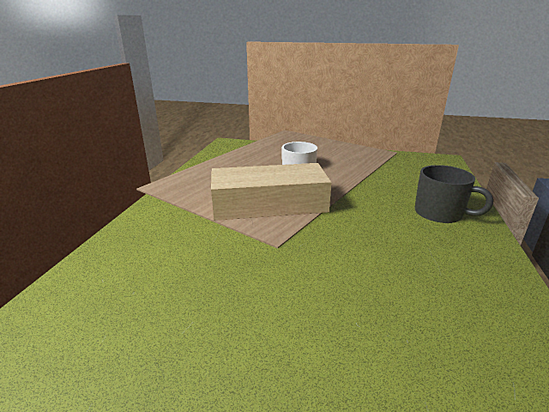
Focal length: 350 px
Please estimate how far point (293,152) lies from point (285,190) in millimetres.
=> 193
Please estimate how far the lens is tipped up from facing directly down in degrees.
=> 62
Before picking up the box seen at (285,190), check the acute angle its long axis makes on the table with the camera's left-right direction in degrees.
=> 8
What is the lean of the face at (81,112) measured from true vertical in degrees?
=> 0
